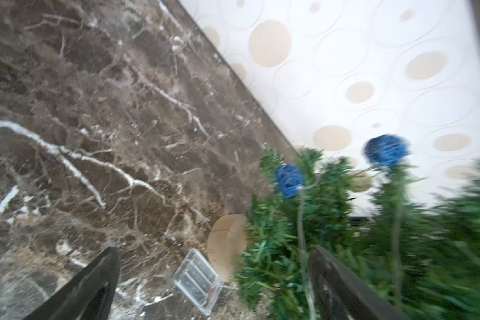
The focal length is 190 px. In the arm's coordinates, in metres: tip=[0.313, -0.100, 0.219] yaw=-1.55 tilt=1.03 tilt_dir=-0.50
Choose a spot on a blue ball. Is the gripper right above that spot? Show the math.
Blue ball: pixel (386, 149)
Spot straight below the gripper: (110, 240)
Gap right in the picture ≈ 0.134 m
Gap up in the picture ≈ 0.069 m
Picture right, in the arm's axes = (cos(yaw), sin(yaw)) = (cos(-1.55), sin(-1.55)) = (0.021, -1.000)
Picture up, in the arm's axes = (-sin(yaw), cos(yaw)) = (1.000, 0.021)
Move = gap right × picture right + gap up × picture up = 0.134 × (0.021, -1.000) + 0.069 × (1.000, 0.021) = (0.072, -0.133) m
New position = tip + move = (0.313, -0.100) + (0.072, -0.133) = (0.385, -0.233) m
Length of the move = √(0.072² + (-0.133)²) = 0.151 m
Lined up (within 0.02 m)? 0.151 ≥ 0.02, so no
